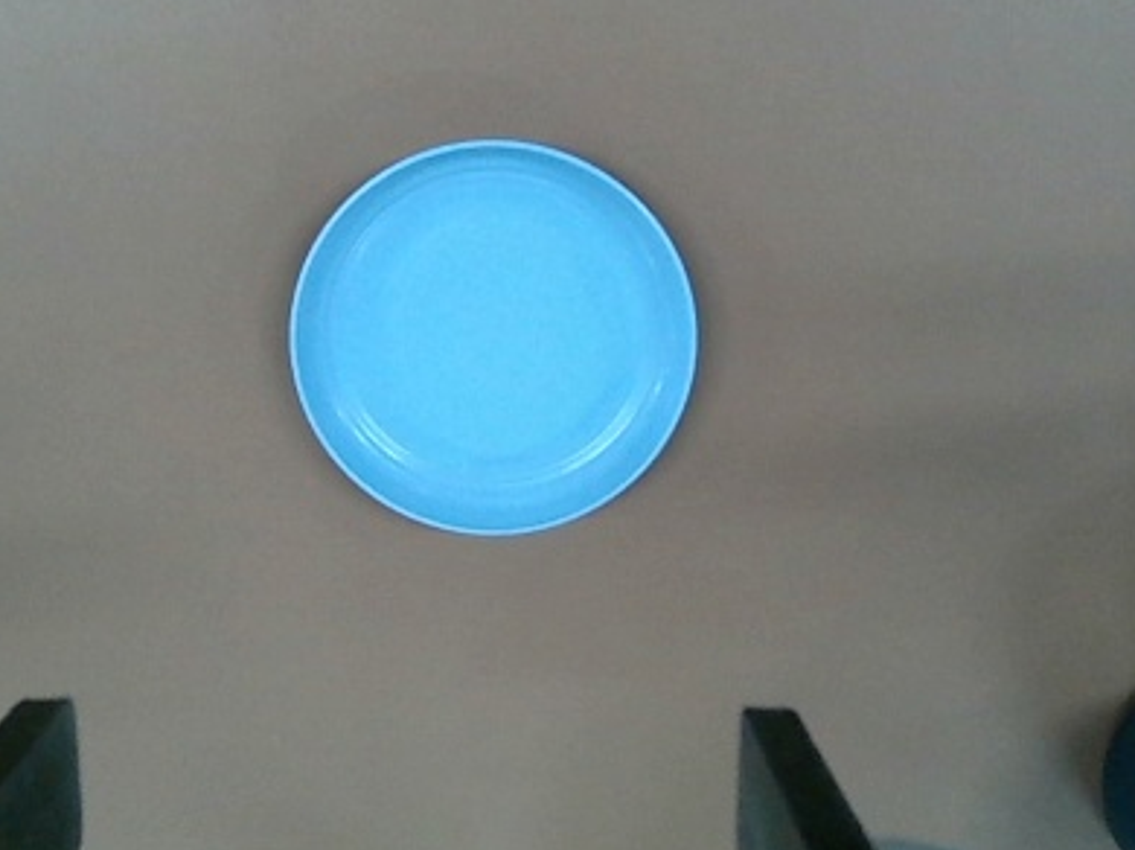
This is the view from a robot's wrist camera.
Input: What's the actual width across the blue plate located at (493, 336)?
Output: 20.2 centimeters
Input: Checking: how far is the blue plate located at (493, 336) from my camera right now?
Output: 56.9 centimeters
